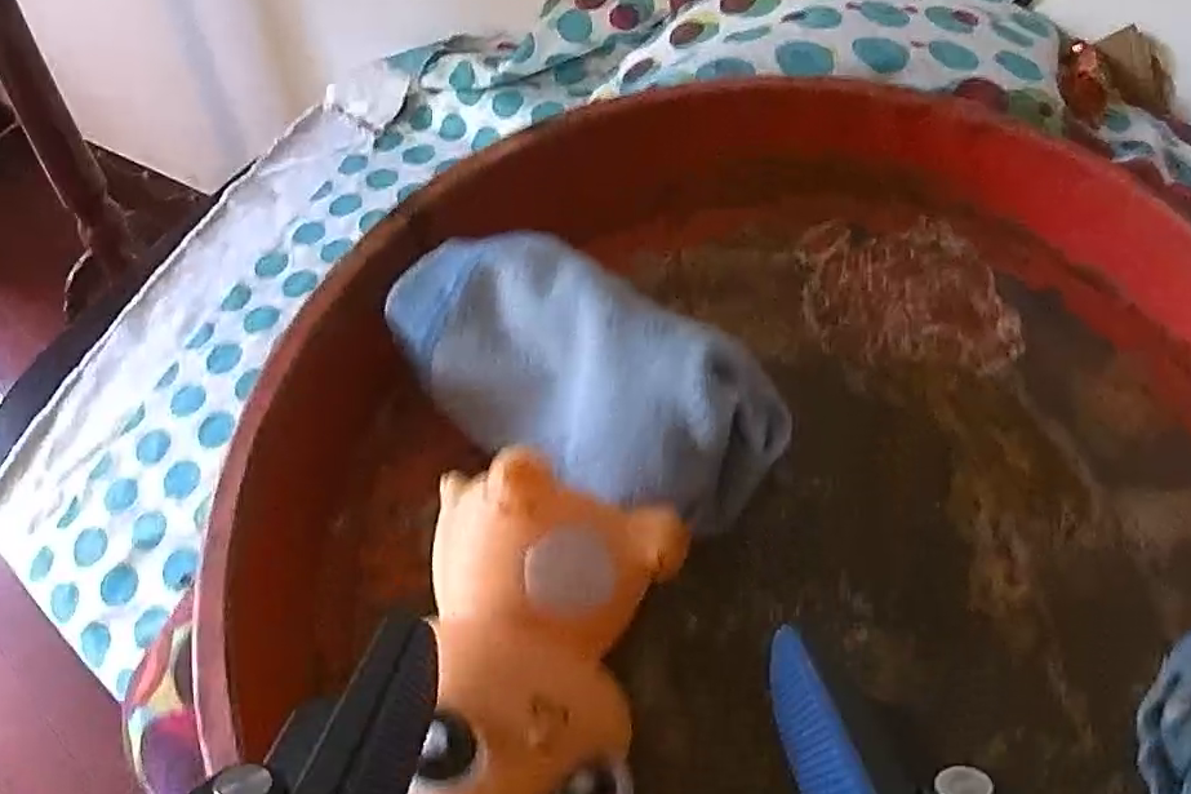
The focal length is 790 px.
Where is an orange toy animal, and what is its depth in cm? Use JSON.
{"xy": [546, 572], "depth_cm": 14.7}
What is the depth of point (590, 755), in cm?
13.2
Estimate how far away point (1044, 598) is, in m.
0.179
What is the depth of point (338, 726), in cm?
8.4
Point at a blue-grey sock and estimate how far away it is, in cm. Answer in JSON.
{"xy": [524, 338], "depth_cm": 18.1}
